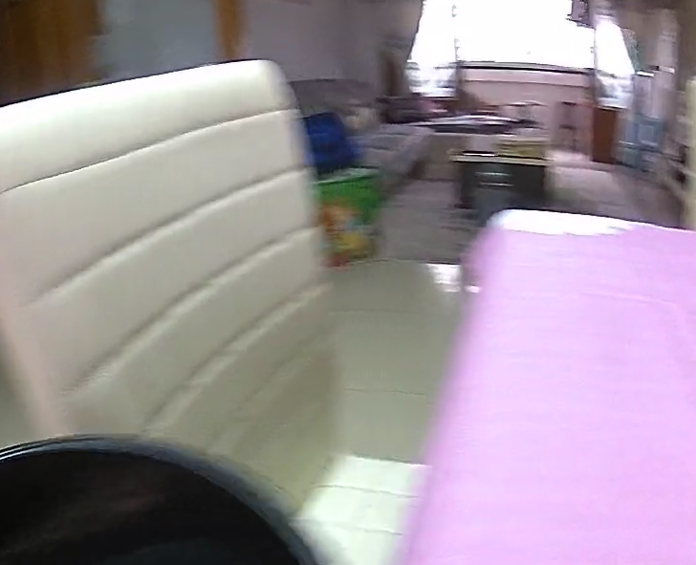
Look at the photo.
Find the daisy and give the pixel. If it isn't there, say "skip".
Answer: skip
Which object, pixel (x=353, y=210) or pixel (x=476, y=434), has more distance to the camera?
Answer: pixel (x=353, y=210)
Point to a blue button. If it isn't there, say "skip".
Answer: skip
